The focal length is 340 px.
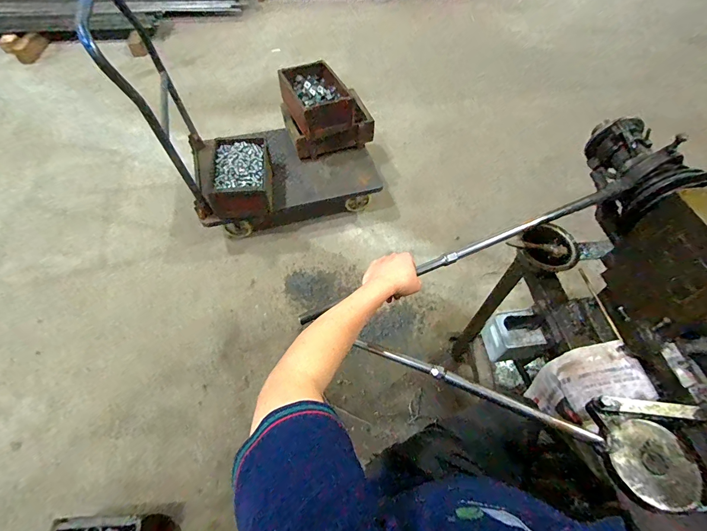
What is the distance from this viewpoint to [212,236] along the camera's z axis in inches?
67.88

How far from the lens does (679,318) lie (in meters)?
0.541

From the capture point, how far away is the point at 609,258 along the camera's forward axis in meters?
0.661

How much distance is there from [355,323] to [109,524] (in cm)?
113.9

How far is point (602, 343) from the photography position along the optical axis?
0.683m

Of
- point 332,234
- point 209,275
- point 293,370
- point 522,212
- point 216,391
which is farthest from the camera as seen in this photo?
point 522,212

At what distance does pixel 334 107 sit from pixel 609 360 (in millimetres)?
1453

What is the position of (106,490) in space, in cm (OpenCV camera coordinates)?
(-81.2, 74.1, 113.1)

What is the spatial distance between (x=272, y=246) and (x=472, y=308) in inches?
38.95

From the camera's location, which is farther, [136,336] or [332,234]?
[332,234]

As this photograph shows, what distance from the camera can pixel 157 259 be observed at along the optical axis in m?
1.660

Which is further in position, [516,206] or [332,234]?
[516,206]

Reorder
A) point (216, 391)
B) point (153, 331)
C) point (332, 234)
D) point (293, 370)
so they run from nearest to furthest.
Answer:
point (293, 370) → point (216, 391) → point (153, 331) → point (332, 234)

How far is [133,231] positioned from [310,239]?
0.908 m

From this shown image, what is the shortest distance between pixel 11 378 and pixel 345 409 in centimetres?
127.8

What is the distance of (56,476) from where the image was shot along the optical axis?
3.798 feet

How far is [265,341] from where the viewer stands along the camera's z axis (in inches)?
56.98

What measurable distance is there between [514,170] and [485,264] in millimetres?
701

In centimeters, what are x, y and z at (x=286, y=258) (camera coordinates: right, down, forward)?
(-32.8, -3.5, 167.7)

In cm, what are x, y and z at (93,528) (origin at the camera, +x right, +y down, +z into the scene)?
(-74.6, 75.5, 98.6)

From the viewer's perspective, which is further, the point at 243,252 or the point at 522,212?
the point at 522,212

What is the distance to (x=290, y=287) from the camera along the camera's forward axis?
158.5cm

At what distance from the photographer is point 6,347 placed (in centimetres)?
139.0
